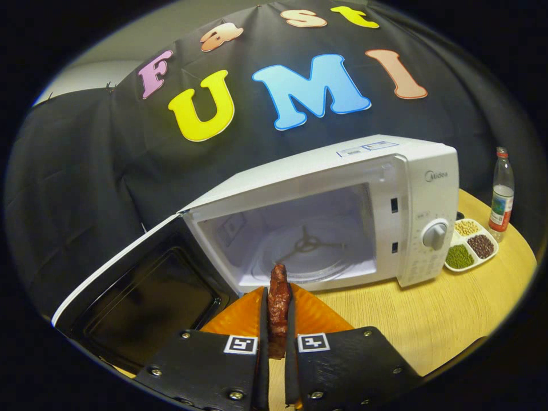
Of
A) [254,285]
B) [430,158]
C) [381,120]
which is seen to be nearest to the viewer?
[430,158]

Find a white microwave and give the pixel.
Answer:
(363,188)

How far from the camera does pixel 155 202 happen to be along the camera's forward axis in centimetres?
78.1

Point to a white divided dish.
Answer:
(470,244)

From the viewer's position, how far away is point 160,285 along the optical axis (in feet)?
0.683

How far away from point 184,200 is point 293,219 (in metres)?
0.526

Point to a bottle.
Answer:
(502,197)

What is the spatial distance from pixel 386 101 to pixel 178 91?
2.694ft

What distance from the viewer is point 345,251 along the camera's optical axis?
12.03 inches

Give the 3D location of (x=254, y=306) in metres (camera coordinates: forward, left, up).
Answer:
(0.102, 0.013, -0.073)

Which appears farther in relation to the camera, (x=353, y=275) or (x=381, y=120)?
(x=381, y=120)

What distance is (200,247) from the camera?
294 mm

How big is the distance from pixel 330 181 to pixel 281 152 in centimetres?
47.0

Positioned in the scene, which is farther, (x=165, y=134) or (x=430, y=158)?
(x=165, y=134)

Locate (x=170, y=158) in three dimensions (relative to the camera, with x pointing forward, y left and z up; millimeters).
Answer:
(704, 448, 236)

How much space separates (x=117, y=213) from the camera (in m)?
0.677

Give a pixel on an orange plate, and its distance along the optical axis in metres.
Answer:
(317,317), 0.085 metres

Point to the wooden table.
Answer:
(448, 319)

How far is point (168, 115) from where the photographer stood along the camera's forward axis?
2.093 feet

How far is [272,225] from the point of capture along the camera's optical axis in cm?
50.6

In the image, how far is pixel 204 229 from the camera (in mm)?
290

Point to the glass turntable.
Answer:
(306,251)

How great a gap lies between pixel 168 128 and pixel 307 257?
0.798 m
